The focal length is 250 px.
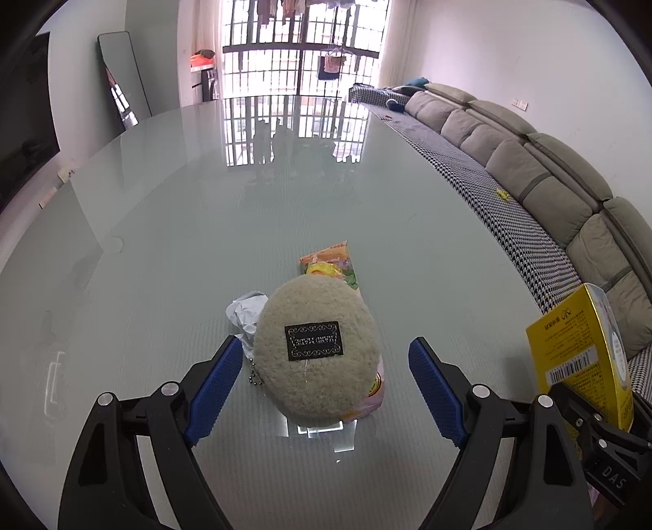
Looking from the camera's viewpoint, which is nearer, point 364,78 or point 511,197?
point 511,197

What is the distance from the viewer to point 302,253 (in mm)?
213

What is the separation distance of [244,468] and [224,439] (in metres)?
0.02

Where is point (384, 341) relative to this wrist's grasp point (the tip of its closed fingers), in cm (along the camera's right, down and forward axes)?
(4.1, 1.4, 3.9)

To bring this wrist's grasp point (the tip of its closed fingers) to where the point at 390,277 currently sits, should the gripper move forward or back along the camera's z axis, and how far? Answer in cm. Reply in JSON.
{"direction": "forward", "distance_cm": 7.8}

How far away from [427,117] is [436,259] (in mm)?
2342

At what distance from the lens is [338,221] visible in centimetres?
24.9

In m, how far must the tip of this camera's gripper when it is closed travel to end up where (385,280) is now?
0.09

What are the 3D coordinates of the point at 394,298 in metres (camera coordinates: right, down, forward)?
(0.054, 0.021, 0.194)

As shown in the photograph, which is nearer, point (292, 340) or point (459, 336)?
point (292, 340)

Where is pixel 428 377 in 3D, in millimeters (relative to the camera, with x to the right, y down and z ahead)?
(40, 41, 87)

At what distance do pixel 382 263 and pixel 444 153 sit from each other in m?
1.52

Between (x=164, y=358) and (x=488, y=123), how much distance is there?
220.5 cm

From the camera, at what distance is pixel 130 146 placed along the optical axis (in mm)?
392

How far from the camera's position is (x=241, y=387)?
136mm

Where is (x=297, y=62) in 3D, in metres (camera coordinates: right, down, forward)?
(-0.412, -2.934, 2.584)

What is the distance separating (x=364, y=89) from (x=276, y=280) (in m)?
2.72

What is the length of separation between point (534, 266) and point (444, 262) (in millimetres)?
794

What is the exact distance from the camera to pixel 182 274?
184 mm

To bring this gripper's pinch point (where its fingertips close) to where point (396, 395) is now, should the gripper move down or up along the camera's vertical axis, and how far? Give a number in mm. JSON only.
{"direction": "down", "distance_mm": 45}

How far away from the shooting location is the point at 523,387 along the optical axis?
150 millimetres

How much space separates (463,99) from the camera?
1596 mm

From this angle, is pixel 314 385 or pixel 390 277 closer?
pixel 314 385

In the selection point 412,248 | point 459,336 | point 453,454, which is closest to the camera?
point 453,454

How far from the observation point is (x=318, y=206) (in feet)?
0.86

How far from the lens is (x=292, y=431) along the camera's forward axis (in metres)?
0.12

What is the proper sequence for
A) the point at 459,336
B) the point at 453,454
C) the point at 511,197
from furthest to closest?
the point at 511,197, the point at 459,336, the point at 453,454
